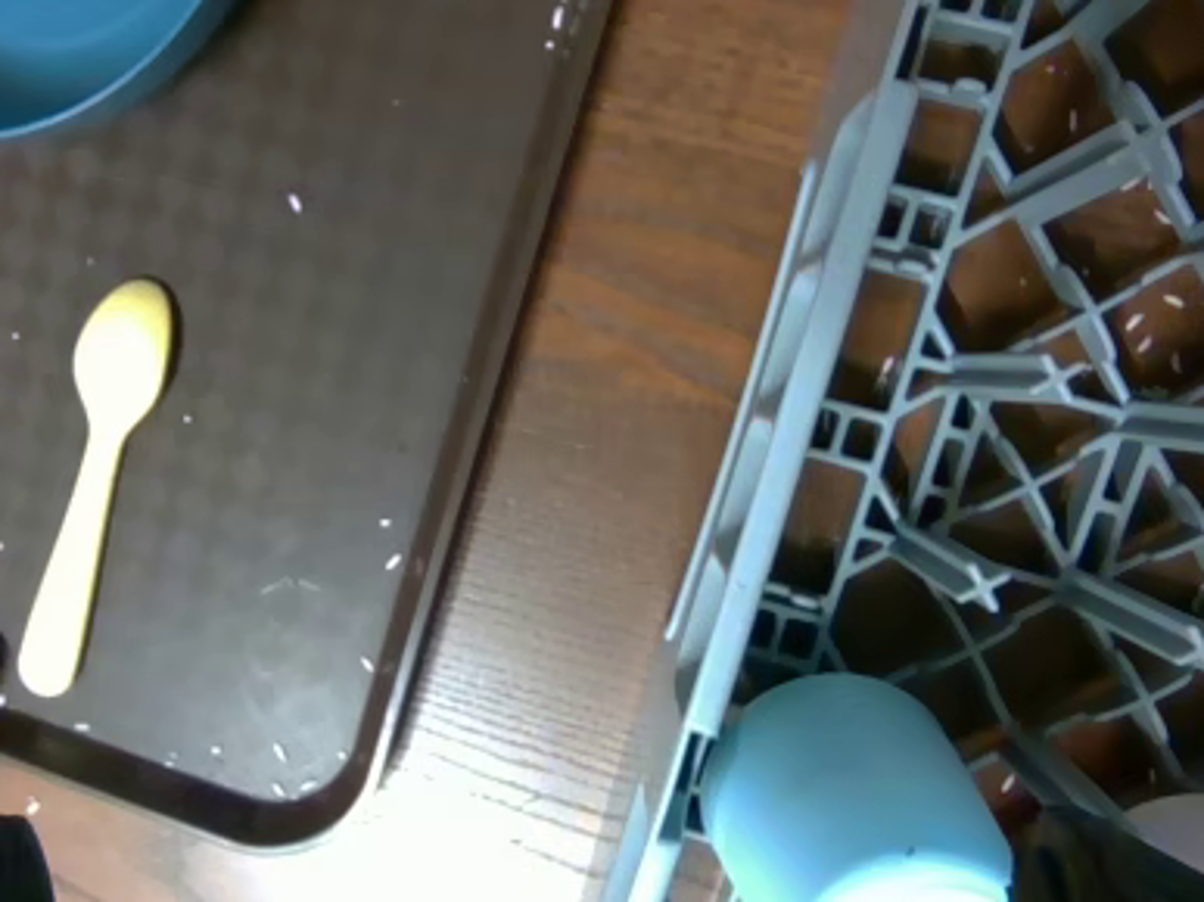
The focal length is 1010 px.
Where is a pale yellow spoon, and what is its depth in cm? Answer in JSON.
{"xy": [126, 337], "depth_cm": 35.6}
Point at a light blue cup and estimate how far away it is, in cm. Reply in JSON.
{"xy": [866, 856], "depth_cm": 22.2}
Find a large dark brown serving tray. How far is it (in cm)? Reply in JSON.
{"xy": [325, 181], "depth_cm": 34.4}
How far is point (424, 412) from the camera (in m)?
0.35
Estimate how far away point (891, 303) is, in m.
0.32
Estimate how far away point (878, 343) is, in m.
0.32
